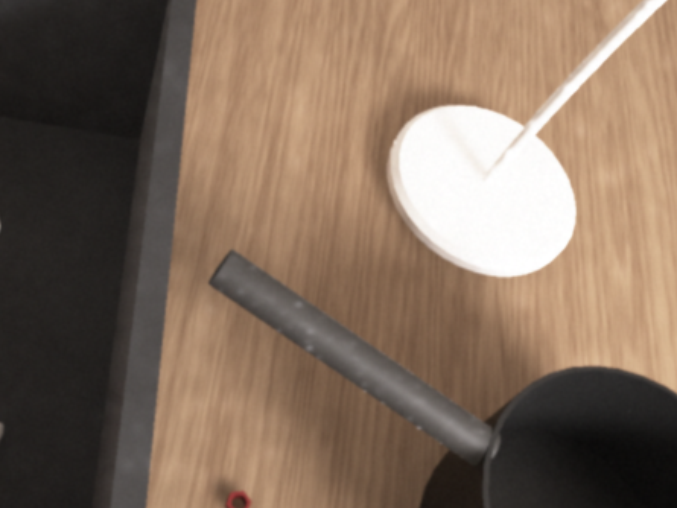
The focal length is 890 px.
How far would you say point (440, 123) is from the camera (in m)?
0.680

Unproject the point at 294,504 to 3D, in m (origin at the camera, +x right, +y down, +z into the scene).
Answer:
(-0.026, 0.145, 0.521)

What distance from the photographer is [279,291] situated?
0.448 m

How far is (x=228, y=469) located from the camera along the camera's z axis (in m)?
0.518

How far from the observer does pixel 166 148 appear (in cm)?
40.8

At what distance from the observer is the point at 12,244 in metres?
0.540

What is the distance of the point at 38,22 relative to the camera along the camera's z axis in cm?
50.7

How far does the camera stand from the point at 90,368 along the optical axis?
518 mm

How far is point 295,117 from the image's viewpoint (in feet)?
2.177

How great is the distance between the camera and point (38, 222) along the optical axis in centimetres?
55.3
